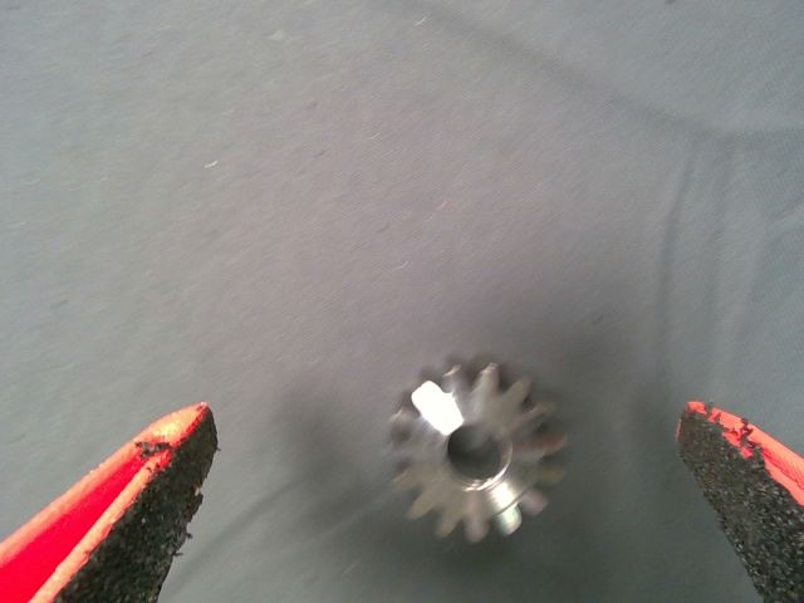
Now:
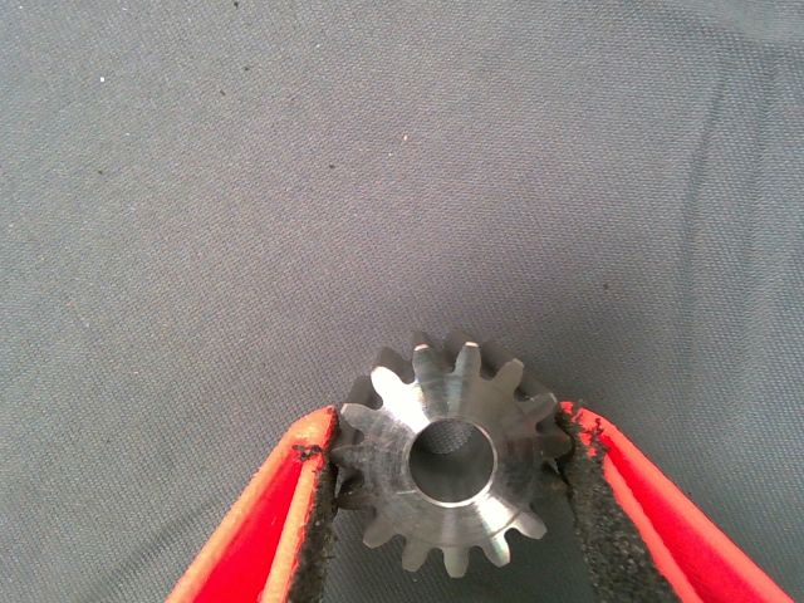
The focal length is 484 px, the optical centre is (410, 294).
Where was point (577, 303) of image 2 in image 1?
[576, 332]
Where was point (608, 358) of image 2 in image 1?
[601, 375]
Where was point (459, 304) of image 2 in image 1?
[484, 333]
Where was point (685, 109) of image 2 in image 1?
[661, 181]
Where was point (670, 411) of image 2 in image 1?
[651, 418]
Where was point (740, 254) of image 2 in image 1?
[707, 294]
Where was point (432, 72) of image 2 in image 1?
[464, 154]
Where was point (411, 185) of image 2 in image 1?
[447, 241]
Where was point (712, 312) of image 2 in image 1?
[685, 339]
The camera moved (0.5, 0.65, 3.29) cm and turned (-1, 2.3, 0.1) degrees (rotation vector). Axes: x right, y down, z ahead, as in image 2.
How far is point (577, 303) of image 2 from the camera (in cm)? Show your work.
In image 1: (576, 332)
Lens distortion: small
Corrected for the turn = (576, 332) rotated by (1, -2.3, -0.1) degrees = (554, 323)
Parallax in x = 554 - 577 = -23 px
Pixels from centre = 554 - 410 = 144 px
Depth = (focal length * move right - pixels from centre * move ahead) / parallax = (484 * 0.5 - 144 * 3.29) / (-23) = (242 - 473.76) / (-23) = -231.76 / (-23) = 10.1 cm
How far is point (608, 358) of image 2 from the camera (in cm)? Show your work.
In image 1: (601, 375)
Lens distortion: small
Corrected for the turn = (601, 375) rotated by (1, -2.3, -0.1) degrees = (579, 365)
Parallax in x = 579 - 608 = -29 px
Pixels from centre = 579 - 410 = 169 px
Depth = (focal length * move right - pixels from centre * move ahead) / parallax = (484 * 0.5 - 169 * 3.29) / (-29) = (242 - 556.01) / (-29) = -314.01 / (-29) = 10.8 cm
